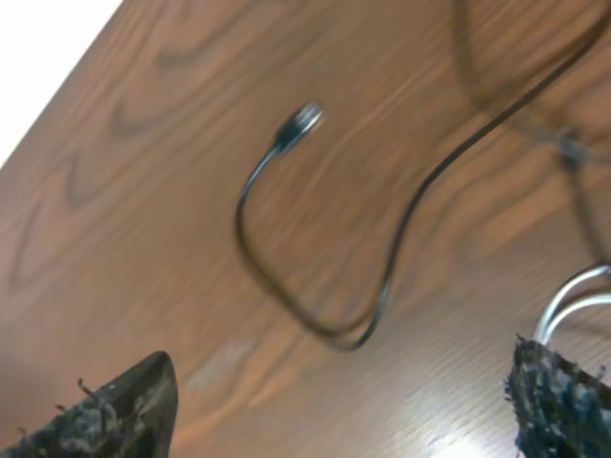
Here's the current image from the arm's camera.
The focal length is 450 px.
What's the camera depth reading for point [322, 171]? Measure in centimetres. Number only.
33.4
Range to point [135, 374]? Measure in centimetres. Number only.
8.5
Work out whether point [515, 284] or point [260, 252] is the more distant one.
point [260, 252]
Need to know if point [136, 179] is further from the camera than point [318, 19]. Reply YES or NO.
YES.
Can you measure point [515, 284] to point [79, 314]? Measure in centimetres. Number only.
41.0
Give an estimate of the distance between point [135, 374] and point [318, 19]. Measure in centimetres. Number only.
30.4
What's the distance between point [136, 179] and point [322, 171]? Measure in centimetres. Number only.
18.5
